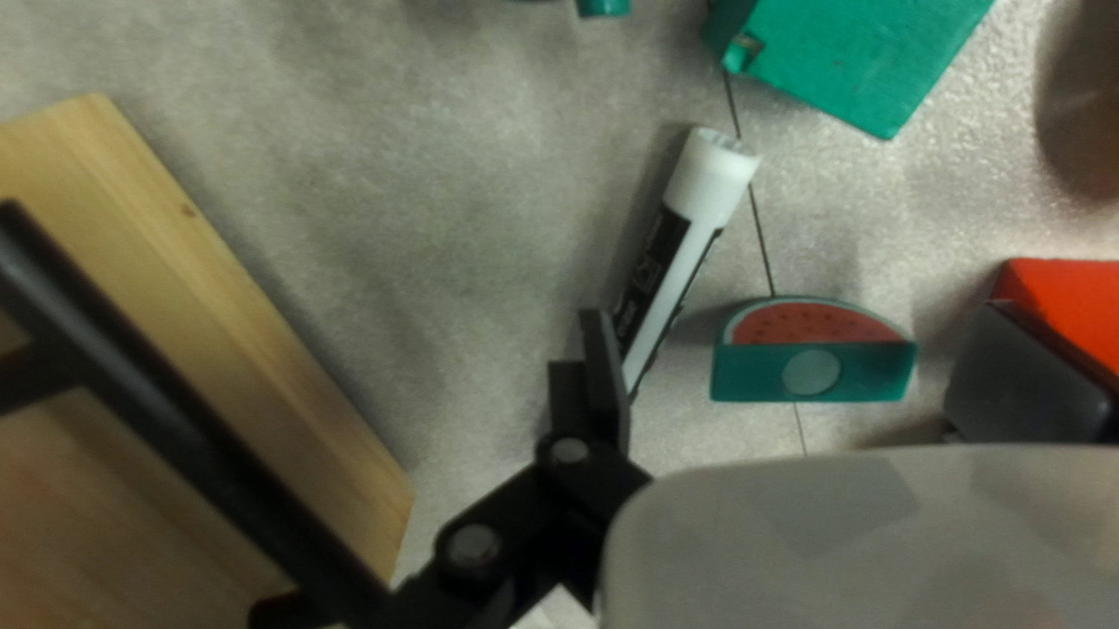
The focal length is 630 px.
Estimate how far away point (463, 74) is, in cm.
15.7
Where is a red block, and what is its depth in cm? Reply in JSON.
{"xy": [1072, 308], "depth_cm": 16.2}
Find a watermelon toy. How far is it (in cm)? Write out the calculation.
Pixel: (813, 373)
Opposite edges: (715, 349), (916, 350)
Apparent span = √((916 - 715)² + (350 - 349)²) = 201 px
Real span ≈ 5.2 cm
Depth = focal length · real span / apparent span = 630 · 5.2 / 201 = 16.3 cm
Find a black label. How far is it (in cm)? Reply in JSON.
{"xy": [675, 244], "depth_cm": 16.1}
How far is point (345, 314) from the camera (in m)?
0.198
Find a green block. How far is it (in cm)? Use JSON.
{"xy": [862, 53], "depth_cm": 12.0}
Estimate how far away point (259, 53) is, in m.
0.157
